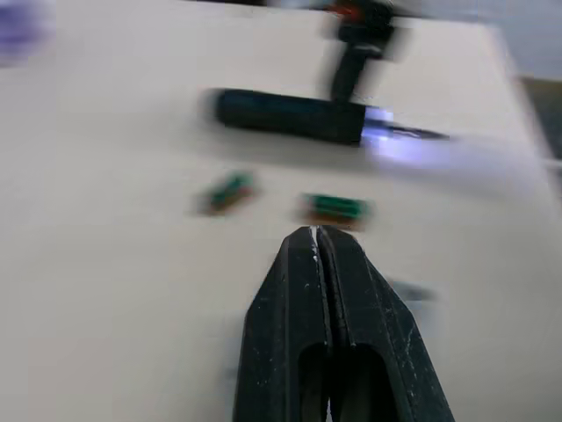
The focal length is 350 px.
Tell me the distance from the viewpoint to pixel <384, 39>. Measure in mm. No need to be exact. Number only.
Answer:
277
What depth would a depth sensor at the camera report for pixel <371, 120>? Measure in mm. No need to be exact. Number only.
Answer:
314
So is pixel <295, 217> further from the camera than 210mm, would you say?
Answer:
Yes.
